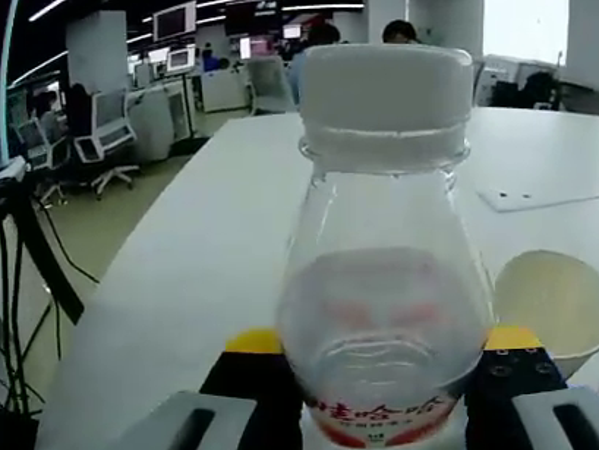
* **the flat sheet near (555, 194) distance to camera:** 314 mm
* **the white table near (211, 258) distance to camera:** 302 mm
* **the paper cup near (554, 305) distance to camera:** 115 mm
